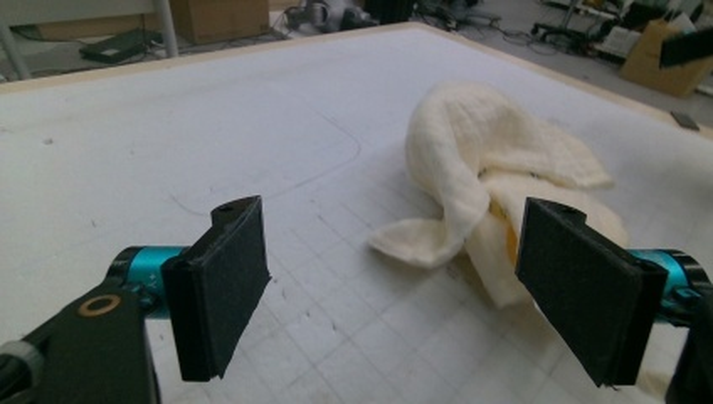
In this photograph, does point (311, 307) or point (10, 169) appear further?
point (10, 169)

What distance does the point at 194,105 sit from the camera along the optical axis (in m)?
0.317

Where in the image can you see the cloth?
[488, 180]

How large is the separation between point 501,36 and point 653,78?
3.783 ft

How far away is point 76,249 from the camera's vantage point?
0.188 m

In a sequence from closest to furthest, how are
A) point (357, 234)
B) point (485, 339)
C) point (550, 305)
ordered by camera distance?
point (550, 305) → point (485, 339) → point (357, 234)

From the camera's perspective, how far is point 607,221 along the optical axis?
0.181 m

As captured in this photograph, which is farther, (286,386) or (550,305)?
(286,386)

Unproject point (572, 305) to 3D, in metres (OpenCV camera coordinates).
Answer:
(0.047, 0.023, 0.079)

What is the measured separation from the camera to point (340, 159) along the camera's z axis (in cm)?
27.8

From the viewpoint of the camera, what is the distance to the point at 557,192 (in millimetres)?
200

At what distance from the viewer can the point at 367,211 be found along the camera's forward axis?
0.236m

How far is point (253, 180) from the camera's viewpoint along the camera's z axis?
0.246m

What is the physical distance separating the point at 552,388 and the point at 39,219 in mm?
275

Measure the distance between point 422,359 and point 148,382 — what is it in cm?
13.8

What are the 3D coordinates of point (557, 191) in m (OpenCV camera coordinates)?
(0.112, -0.006, 0.202)

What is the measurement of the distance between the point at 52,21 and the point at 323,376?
6.162 ft

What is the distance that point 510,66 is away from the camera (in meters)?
0.495
